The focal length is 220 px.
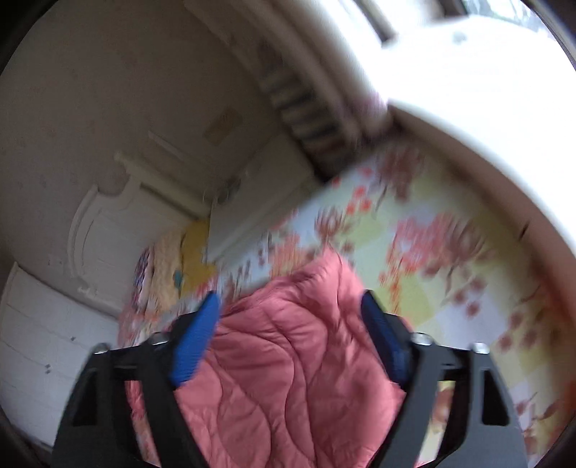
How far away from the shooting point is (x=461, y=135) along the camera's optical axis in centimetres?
14.9

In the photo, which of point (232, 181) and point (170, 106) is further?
point (232, 181)

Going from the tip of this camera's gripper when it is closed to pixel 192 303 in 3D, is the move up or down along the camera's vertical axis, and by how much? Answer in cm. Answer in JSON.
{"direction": "down", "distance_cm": 11.2}

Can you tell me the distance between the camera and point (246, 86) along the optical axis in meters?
0.79

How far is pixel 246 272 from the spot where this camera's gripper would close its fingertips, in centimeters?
27.6

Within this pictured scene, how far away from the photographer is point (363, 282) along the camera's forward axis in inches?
9.39

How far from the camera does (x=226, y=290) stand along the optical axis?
0.41m

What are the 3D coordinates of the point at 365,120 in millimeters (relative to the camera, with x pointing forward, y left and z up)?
(274, -107, 173)

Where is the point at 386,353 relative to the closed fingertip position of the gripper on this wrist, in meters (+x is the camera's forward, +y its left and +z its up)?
(-0.056, -0.036, -0.007)

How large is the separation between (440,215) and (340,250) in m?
0.13

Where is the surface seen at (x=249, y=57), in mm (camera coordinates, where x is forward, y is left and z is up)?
(494, 125, 549)

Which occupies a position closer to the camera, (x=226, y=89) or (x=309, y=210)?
(x=309, y=210)

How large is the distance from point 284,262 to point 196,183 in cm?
94.7

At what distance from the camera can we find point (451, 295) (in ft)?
0.55

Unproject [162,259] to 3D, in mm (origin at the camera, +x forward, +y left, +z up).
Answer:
(1098, 718, -101)

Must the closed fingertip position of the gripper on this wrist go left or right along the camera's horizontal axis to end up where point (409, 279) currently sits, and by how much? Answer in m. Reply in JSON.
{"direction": "right", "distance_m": 0.120}

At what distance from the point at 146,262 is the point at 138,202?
34.6 cm

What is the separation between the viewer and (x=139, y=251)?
4.207 feet

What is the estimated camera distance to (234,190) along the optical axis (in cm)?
100.9

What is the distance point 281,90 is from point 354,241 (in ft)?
1.84

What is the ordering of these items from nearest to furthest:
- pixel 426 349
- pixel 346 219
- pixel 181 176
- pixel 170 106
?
pixel 426 349, pixel 346 219, pixel 170 106, pixel 181 176

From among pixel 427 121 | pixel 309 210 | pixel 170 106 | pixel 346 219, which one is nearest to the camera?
pixel 427 121

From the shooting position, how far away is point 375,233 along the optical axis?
254mm

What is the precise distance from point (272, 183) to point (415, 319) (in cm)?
71.4

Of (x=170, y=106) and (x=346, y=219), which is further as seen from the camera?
(x=170, y=106)

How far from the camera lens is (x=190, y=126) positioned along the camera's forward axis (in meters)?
0.86

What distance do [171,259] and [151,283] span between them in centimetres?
19.2
